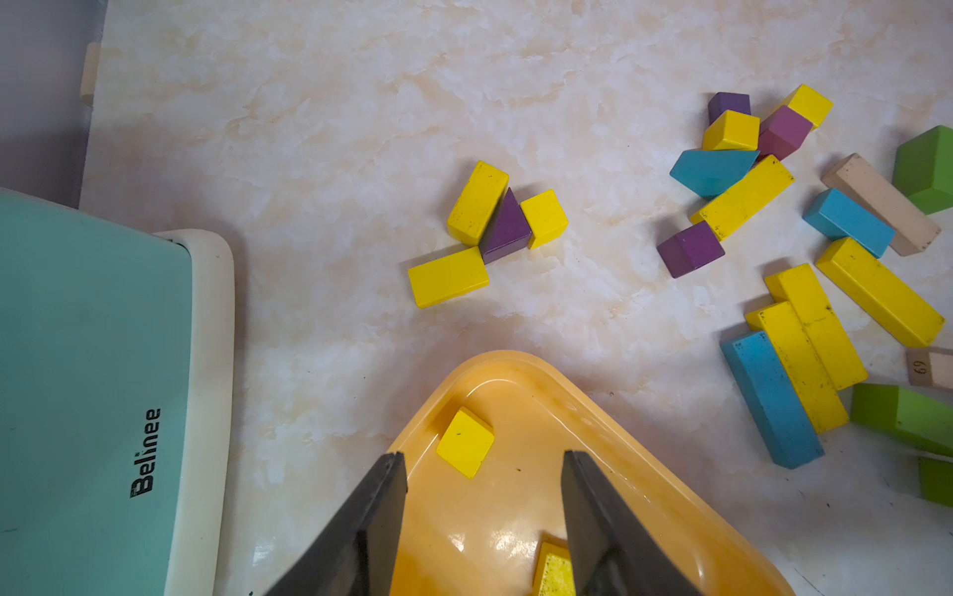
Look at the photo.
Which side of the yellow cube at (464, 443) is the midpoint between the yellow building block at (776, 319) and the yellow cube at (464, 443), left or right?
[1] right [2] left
1

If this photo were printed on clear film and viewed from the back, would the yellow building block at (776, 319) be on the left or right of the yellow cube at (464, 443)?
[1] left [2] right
1

